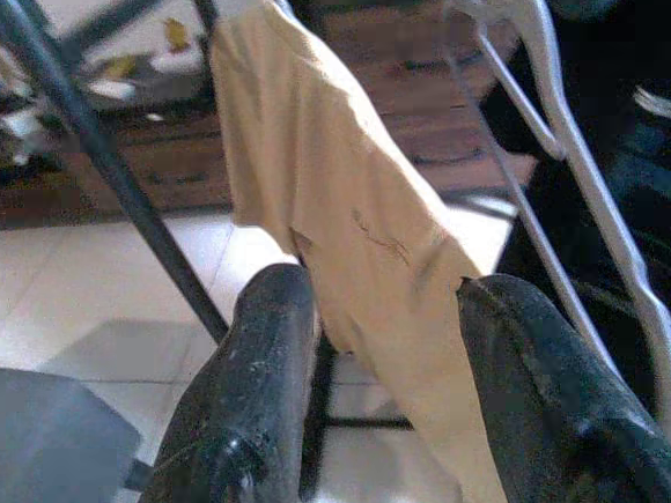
Depth to point [166, 252], please. Measure in centimeters.
47.8

Pick the nearer of point [305, 32] and point [100, 409].
point [305, 32]

Depth to point [546, 81], please. Measure in centimeters.
30.3

How far from the camera would you say point [235, 397] is? Measure in centimeters.
6.2

What is the depth value of point [292, 315]? Measure in centimeters.
7.6

